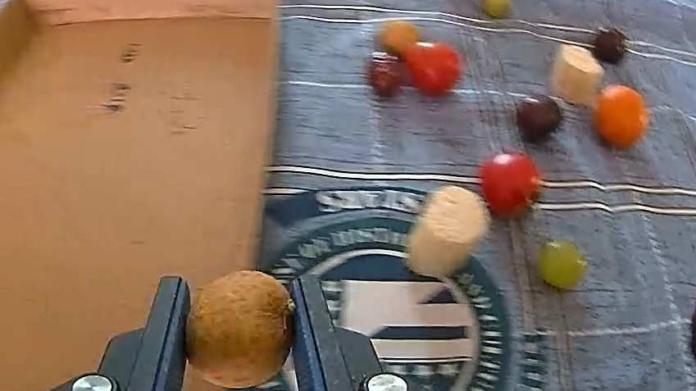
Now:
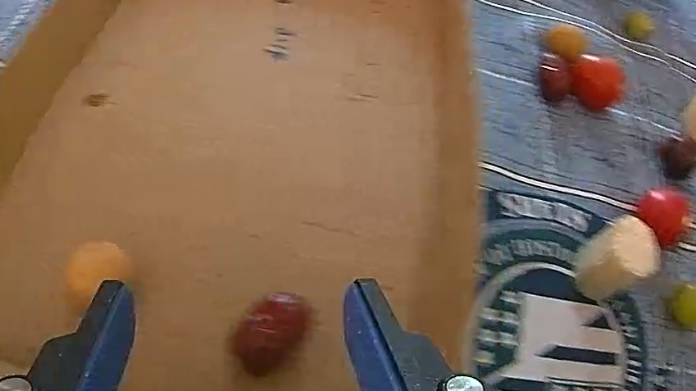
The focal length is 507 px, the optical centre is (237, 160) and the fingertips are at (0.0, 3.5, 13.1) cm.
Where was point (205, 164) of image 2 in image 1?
[53, 207]
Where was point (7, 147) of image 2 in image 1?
out of view
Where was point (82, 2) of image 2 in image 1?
out of view
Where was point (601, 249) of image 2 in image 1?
[420, 225]
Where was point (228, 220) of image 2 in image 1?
[69, 250]
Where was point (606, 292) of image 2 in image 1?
[441, 266]
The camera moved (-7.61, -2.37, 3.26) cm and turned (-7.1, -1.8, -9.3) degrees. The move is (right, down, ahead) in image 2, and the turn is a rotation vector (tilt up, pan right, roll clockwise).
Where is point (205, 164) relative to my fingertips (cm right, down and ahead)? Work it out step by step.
Match in image 1: (53, 207)
Lens distortion: too large to triangulate
Depth ≈ 22.5 cm
Right of the camera = (x - centre x) * depth / focal length = (205 - 237) * 22.5 / 507 = -1.4 cm
Down from the camera = (y - centre y) * depth / focal length = (164 - 160) * 22.5 / 507 = 0.2 cm
Offset = (right, down, depth) - fingertips = (-1.4, 0.2, 22.5) - (0.0, 3.5, 13.1) = (-1.4, -3.3, 9.4) cm
Would closing now pinch that exact spot? no
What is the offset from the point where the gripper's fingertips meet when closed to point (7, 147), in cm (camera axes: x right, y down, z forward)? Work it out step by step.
Match in image 1: out of view, so can't triangulate
Depth ≈ 22.3 cm
Right of the camera ≈ -10.9 cm
Down from the camera ≈ -0.6 cm
Offset = (right, down, depth) - fingertips = (-10.9, -0.6, 22.3) - (0.0, 3.5, 13.1) = (-10.9, -4.1, 9.2) cm
Would closing now pinch that exact spot? no
